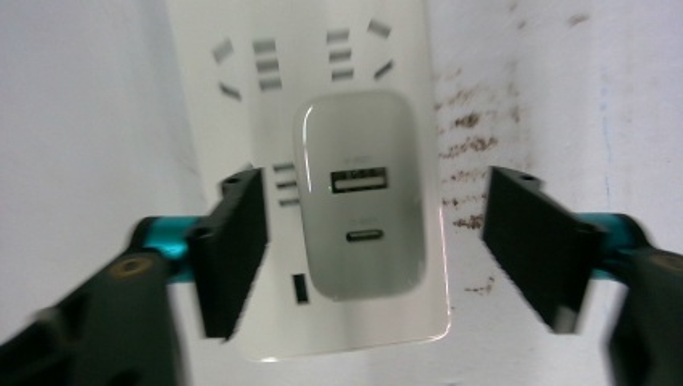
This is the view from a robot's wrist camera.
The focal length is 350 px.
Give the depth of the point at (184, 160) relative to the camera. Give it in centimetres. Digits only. 15.5
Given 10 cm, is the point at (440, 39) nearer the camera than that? No.
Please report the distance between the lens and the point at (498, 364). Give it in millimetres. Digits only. 173
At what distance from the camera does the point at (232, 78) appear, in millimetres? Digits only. 121
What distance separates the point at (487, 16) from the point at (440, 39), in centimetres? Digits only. 2.1
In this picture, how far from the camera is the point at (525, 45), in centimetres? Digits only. 14.7
